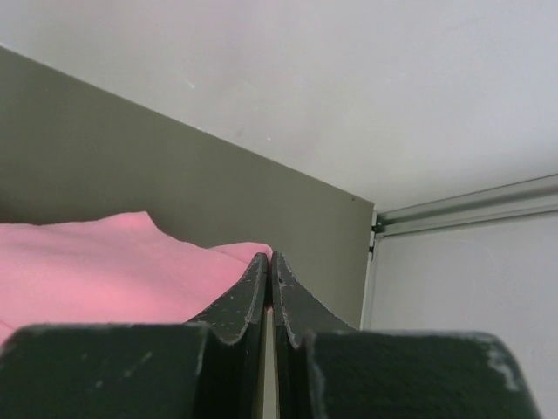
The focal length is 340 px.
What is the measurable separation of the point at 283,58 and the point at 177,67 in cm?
8.9

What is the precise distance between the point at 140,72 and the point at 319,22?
0.527ft

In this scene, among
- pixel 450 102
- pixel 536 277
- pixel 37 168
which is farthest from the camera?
pixel 536 277

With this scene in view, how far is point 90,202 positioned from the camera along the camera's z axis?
0.293 m

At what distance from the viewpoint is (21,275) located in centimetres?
22.2

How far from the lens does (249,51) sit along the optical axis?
9.36 inches

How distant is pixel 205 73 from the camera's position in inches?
10.60

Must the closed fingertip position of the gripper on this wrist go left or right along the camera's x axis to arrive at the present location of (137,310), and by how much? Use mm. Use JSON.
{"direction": "left", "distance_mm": 97}

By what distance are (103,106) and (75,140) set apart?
4.2 centimetres

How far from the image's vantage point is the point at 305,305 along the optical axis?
0.088m

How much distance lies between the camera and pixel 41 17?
244 mm

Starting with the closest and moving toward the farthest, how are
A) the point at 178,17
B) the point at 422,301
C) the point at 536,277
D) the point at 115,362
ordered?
the point at 115,362 → the point at 178,17 → the point at 536,277 → the point at 422,301

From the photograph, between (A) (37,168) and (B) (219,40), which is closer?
(B) (219,40)

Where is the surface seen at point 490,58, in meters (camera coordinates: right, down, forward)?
(0.128, -0.094, 0.205)

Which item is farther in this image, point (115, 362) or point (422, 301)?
point (422, 301)

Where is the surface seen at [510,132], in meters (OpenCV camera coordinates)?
(0.183, -0.063, 0.268)

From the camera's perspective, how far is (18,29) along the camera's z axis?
0.260 metres

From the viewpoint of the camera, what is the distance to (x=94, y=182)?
297mm

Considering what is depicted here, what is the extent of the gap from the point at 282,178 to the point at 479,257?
0.238 m

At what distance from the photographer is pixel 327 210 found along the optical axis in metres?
0.419

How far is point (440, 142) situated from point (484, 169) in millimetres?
68

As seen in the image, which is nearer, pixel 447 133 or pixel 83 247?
pixel 83 247

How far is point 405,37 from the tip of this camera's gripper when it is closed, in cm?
15.7

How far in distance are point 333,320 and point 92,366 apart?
56mm

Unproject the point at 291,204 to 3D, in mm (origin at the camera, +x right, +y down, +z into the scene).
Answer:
(15, -9, 395)

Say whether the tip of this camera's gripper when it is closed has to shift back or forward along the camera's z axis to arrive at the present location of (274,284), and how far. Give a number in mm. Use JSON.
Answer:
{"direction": "back", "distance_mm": 44}

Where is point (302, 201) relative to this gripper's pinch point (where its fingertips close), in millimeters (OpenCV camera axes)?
(32, -33, 255)
